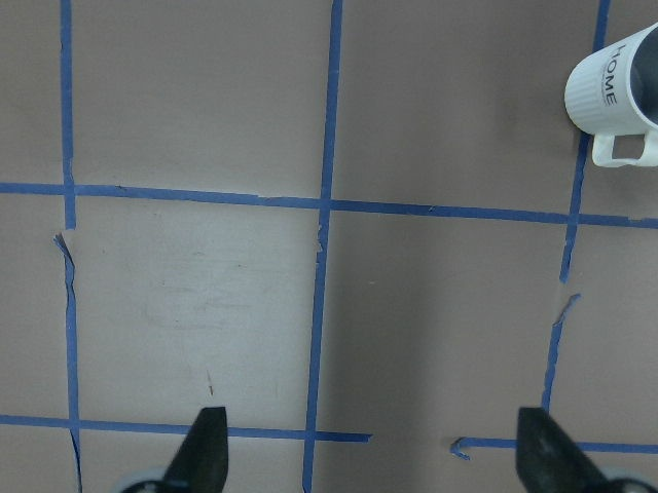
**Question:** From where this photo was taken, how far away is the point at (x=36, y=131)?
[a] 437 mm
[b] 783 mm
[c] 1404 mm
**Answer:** a

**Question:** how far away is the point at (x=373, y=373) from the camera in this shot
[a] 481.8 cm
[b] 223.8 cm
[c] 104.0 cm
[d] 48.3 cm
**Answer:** d

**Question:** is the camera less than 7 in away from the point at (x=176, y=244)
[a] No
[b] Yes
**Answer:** a

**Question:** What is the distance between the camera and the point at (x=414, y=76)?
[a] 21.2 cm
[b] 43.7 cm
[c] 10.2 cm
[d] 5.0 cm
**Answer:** b

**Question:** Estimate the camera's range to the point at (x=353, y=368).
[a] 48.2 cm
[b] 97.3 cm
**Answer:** a

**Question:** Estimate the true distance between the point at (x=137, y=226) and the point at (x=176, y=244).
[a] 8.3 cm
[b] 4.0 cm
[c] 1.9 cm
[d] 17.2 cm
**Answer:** b

